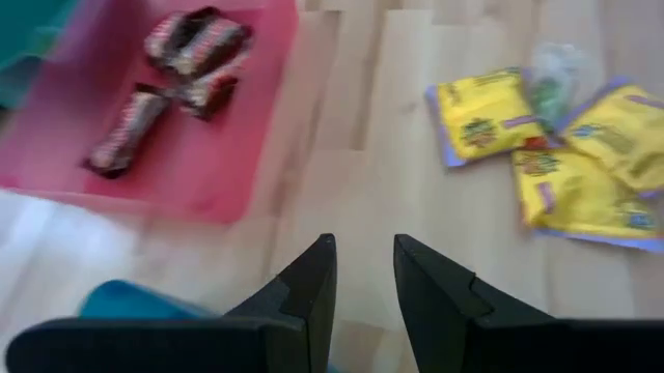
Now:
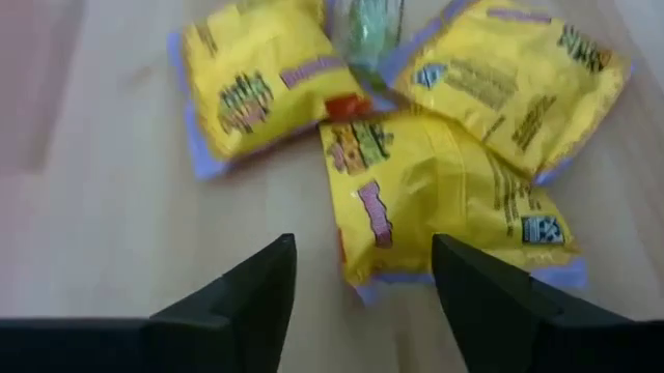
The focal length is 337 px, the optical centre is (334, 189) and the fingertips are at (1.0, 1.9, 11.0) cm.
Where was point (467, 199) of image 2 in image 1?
[596, 199]
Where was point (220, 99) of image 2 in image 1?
[463, 129]
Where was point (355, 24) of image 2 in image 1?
[538, 95]
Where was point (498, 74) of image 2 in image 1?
[627, 136]
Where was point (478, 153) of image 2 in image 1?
[605, 177]
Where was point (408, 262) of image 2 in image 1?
[557, 225]
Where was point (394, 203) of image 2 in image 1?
[558, 194]
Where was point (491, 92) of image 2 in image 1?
[622, 146]
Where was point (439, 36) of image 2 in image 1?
[591, 110]
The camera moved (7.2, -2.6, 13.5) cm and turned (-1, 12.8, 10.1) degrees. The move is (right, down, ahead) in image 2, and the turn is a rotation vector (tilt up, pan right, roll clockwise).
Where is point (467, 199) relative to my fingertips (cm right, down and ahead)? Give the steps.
In image 1: (596, 199)
Lens distortion: small
Corrected for the turn = (596, 199) rotated by (1, -12.8, -10.1) degrees = (490, 158)
Parallax in y = 158 − 199 = -41 px
Pixels from centre = 158 − 189 = -31 px
Depth = (focal length × move down − pixels from centre × move ahead) / parallax = (337 × (-2.6) − (-31) × 13.5) / (-41) = (-876.2 − (-418.5)) / (-41) = -457.7 / (-41) = 11.2 cm
Right of the camera = (x − centre x) × depth / focal length = (467 − 334) × 11.2 / 337 = 4.4 cm
Down from the camera = (y − centre y) × depth / focal length = (199 − 189) × 11.2 / 337 = 0.3 cm
Offset = (right, down, depth) − fingertips = (4.4, 0.3, 11.2) − (1.0, 1.9, 11.0) = (3.4, -1.6, 0.2) cm
Between the fingers? maybe
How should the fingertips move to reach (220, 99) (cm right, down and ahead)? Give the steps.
In image 1: (463, 129)
Lens distortion: small
Corrected for the turn = (463, 129) rotated by (1, -12.8, -10.1) degrees = (371, 112)
Parallax in x = 371 − 220 = 151 px
Pixels from centre = 371 − 334 = 37 px
Depth = (focal length × move right − pixels from centre × move ahead) / parallax = (337 × 7.2 − 37 × 13.5) / 151 = (2426.4 − 499.5) / 151 = 1926.9 / 151 = 12.8 cm
Right of the camera = (x − centre x) × depth / focal length = (220 − 334) × 12.8 / 337 = -4.3 cm
Down from the camera = (y − centre y) × depth / focal length = (99 − 189) × 12.8 / 337 = -3.4 cm
Offset = (right, down, depth) − fingertips = (-4.3, -3.4, 12.8) − (1.0, 1.9, 11.0) = (-5.3, -5.3, 1.8) cm
Between the fingers? no
